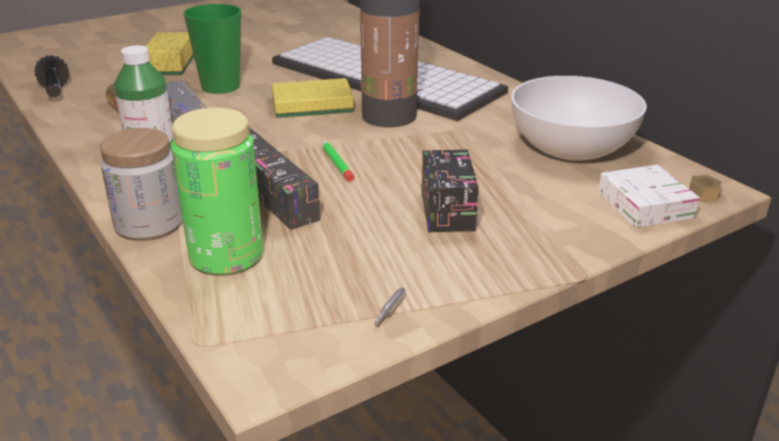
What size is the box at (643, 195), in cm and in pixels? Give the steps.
Physical size ≈ 8.4 cm
Endpoints: (609, 201), (688, 189)
Size in pixels = √((688 - 609)² + (201 - 189)²) = 80 px
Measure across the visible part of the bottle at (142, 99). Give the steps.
Physical size ≈ 5.9 cm
Endpoints: (118, 103), (167, 95)
Size in pixels = √((167 - 118)² + (103 - 95)²) = 50 px
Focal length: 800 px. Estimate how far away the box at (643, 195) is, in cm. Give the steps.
Distance = focal length × physical size / size in pixels = 800 × 8.4 / 80 = 84.0 cm
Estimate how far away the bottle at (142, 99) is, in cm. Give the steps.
Distance = focal length × physical size / size in pixels = 800 × 5.9 / 50 = 94.4 cm
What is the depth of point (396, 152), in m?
1.00
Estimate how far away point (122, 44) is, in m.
1.36
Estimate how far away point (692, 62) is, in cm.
107.1
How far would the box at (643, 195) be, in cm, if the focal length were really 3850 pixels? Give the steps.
Distance = focal length × physical size / size in pixels = 3850 × 8.4 / 80 = 404.2 cm
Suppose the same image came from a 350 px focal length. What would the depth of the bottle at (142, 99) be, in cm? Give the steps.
Distance = focal length × physical size / size in pixels = 350 × 5.9 / 50 = 41.3 cm
